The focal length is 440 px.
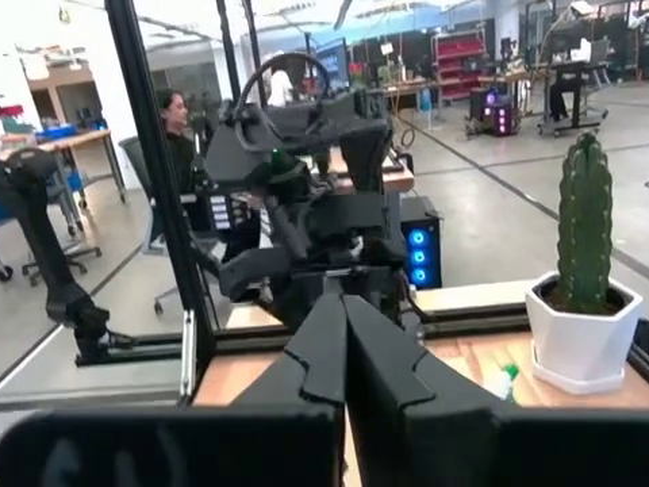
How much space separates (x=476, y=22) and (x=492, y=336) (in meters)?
6.119

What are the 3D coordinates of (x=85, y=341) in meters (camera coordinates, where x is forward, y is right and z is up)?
(0.863, -0.485, -0.199)

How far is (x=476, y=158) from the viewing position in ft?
18.085

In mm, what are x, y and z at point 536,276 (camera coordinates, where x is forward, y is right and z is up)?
(2749, 1298, -203)

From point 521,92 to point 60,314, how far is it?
710.6 centimetres

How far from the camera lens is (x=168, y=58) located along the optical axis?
15.845ft

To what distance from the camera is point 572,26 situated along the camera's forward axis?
5.721 metres

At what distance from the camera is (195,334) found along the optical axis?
0.817m

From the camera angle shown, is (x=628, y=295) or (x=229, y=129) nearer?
(x=229, y=129)

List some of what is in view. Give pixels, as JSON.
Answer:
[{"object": "table", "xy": [76, 140]}]

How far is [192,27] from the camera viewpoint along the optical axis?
4840mm

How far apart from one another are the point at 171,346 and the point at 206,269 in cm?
20.5

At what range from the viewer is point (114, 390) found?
2.140 metres

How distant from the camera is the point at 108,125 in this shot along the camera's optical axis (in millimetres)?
5143

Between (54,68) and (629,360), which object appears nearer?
(629,360)

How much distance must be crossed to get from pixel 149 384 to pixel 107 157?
4.502 metres

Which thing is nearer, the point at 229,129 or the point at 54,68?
the point at 229,129

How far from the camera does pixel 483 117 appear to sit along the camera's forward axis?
6427mm
